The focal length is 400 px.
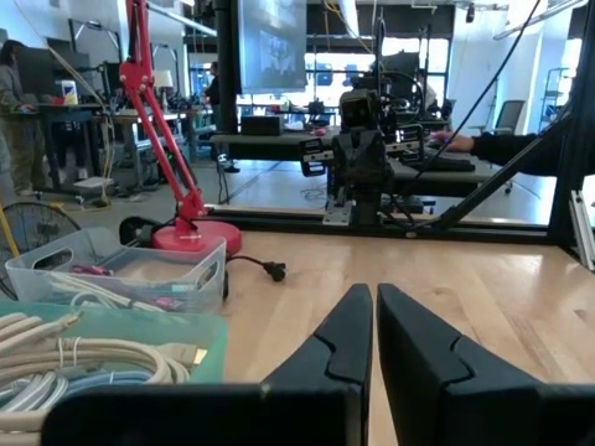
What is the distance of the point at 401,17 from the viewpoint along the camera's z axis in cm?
409.5

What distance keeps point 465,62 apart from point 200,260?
4544 millimetres

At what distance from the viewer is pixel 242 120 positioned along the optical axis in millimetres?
1139

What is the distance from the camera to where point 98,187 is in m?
4.602

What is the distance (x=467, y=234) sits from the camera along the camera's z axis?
2.374 feet

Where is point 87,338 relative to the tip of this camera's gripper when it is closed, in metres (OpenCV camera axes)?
(-0.187, 0.072, 0.226)

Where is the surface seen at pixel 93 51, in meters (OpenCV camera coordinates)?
(-2.510, -2.126, 5.199)

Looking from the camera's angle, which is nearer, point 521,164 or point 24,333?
point 24,333

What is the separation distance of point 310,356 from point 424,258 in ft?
2.024

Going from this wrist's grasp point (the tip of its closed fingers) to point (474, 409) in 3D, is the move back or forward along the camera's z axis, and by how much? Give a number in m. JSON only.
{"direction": "back", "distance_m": 0.060}

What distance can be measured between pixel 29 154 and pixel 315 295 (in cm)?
496.3

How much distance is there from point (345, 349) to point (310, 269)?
0.555m

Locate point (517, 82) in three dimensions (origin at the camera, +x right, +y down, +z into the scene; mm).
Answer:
(2465, -1579, 4286)

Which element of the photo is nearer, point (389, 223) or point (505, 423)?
point (505, 423)

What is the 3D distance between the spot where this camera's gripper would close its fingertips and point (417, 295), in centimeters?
44.9

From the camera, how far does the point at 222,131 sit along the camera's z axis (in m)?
1.146

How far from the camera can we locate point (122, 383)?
297 millimetres

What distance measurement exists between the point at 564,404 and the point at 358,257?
633mm

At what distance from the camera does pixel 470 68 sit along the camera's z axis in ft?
14.008

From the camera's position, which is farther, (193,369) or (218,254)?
(218,254)

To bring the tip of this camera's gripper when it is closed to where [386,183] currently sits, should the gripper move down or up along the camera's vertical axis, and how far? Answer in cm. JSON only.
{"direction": "up", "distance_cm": 9.4}

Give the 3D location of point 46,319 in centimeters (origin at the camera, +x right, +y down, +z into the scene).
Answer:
(-21.1, 8.1, 35.5)

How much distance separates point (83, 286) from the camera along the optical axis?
1.467 ft

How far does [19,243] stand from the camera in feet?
7.466

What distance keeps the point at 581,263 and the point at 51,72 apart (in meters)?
5.231

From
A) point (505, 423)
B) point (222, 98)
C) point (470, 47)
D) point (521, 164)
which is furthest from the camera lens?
point (470, 47)

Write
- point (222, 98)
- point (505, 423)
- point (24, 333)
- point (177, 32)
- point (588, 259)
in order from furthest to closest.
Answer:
1. point (177, 32)
2. point (222, 98)
3. point (588, 259)
4. point (24, 333)
5. point (505, 423)
